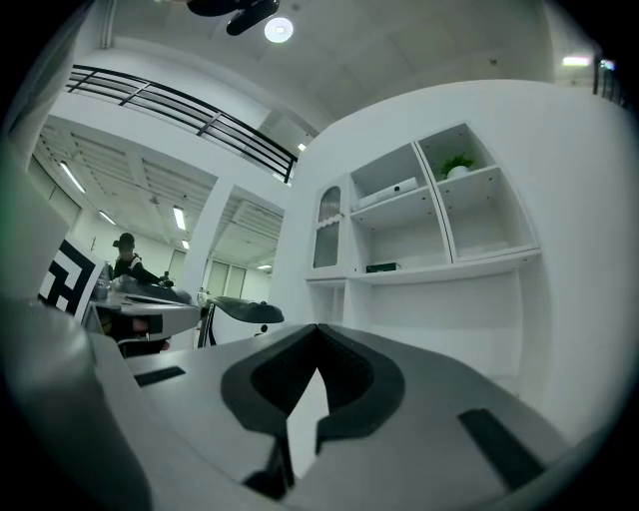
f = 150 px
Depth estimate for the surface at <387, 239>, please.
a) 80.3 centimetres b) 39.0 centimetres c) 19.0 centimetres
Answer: a
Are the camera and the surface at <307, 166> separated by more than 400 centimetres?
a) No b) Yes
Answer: a
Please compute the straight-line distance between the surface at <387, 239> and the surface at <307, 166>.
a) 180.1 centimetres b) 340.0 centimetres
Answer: a
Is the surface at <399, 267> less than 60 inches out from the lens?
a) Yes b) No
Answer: a
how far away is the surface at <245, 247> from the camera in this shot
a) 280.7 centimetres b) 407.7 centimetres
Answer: b
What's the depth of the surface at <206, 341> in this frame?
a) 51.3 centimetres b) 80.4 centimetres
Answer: b
